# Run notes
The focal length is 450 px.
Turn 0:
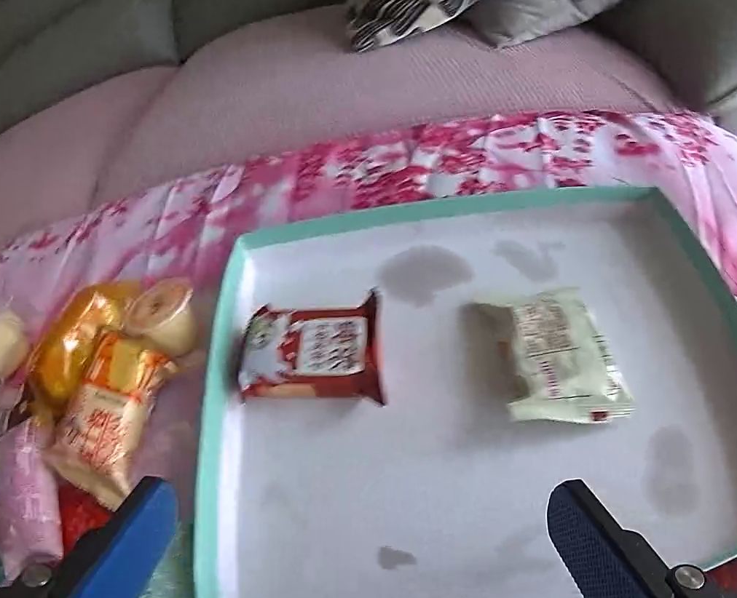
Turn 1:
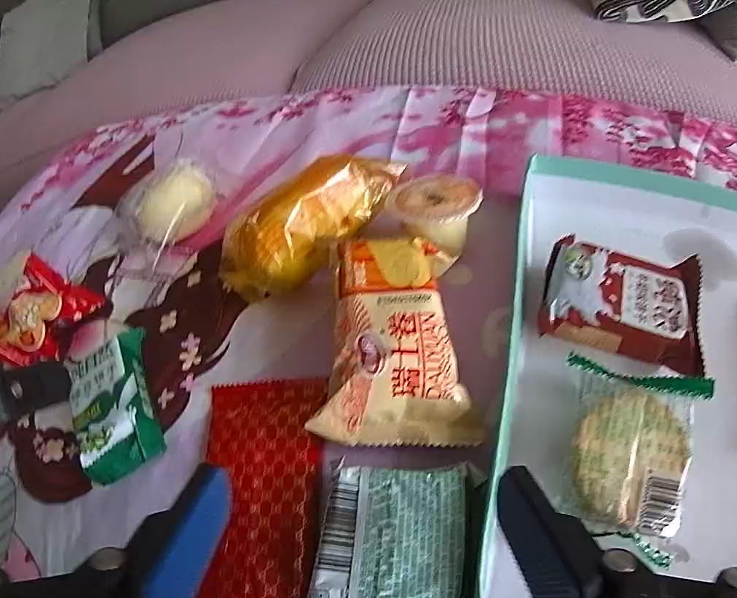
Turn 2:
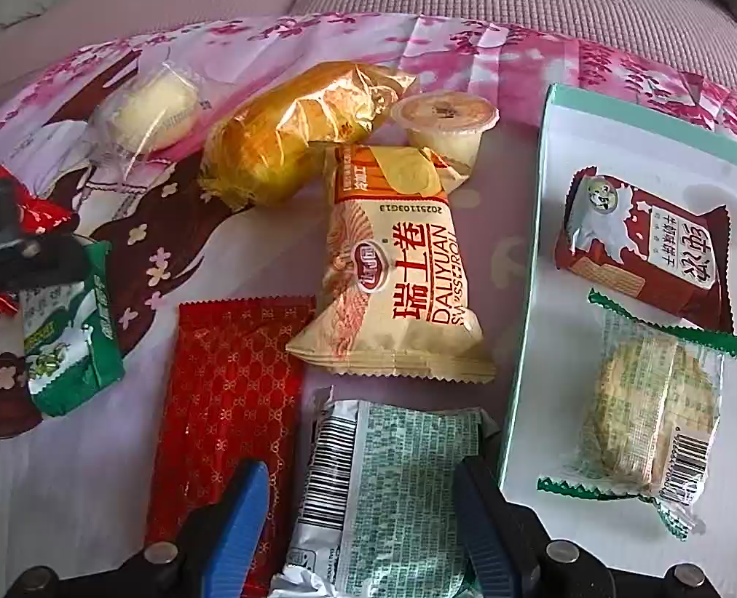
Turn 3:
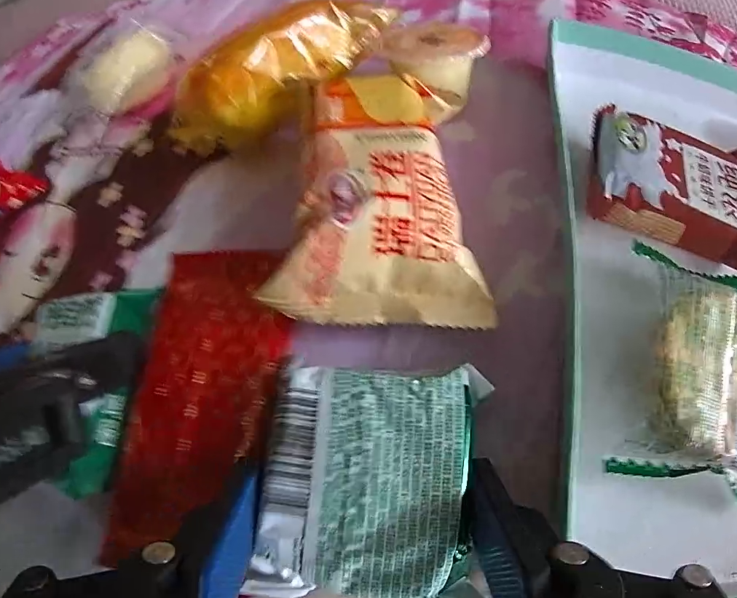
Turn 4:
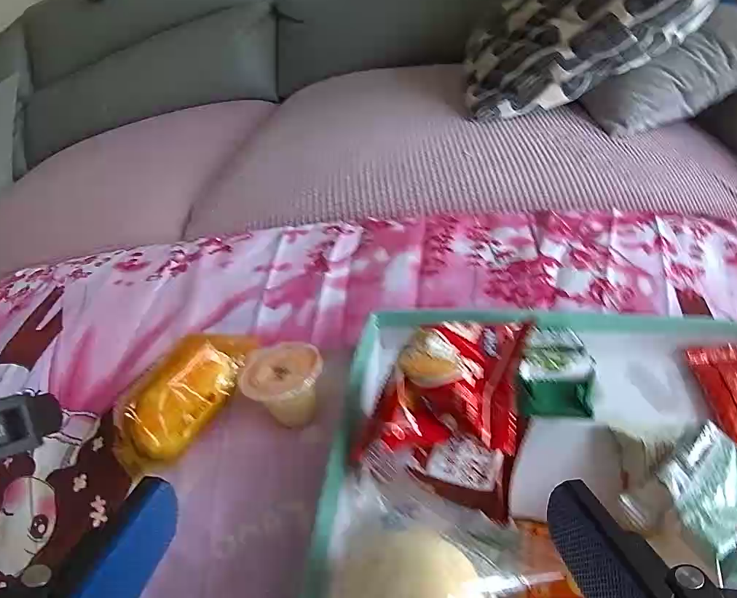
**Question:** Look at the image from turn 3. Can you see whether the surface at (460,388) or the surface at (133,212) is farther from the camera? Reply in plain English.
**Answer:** It would be the surface at (133,212).

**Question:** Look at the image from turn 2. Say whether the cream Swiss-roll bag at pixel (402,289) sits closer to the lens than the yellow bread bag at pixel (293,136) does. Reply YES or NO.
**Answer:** YES

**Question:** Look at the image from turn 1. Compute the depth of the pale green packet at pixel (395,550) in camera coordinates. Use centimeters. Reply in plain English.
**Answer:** I'd say 12.8 centimeters.

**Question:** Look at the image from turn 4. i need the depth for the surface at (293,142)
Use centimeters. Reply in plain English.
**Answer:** Maybe 55.9 centimeters.

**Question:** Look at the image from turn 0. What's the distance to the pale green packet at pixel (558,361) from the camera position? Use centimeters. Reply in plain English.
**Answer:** It's roughly 19.7 centimeters from the lens.

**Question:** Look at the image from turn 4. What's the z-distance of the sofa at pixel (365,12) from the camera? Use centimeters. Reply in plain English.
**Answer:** Somewhere near 78.3 centimeters.

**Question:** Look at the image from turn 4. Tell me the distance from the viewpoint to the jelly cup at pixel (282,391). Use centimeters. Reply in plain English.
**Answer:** It's roughly 22.7 centimeters from the lens.

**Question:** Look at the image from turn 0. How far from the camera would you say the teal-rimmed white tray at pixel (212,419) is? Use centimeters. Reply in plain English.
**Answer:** Maybe 20.2 centimeters.

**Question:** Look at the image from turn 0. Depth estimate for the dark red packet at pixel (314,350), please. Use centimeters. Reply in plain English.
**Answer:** 21.7 centimeters, roughly.

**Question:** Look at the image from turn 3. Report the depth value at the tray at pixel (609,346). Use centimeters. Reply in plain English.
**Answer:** The depth is 12.8 centimeters.

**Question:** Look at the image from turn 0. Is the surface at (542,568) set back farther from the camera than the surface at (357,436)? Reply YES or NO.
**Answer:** NO

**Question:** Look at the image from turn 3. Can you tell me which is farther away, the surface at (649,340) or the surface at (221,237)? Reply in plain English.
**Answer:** It would be the surface at (221,237).

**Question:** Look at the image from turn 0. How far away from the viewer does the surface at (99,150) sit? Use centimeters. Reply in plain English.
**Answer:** 55.7 centimeters.

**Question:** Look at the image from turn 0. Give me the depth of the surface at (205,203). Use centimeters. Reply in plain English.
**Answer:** Maybe 36.1 centimeters.

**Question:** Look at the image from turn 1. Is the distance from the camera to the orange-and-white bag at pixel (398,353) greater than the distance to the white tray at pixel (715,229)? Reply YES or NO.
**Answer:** NO

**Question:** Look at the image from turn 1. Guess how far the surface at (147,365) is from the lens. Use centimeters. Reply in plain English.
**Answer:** Maybe 22.7 centimeters.

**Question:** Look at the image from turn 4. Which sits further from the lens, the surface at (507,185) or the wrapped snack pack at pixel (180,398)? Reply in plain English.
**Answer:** Farther: the surface at (507,185)

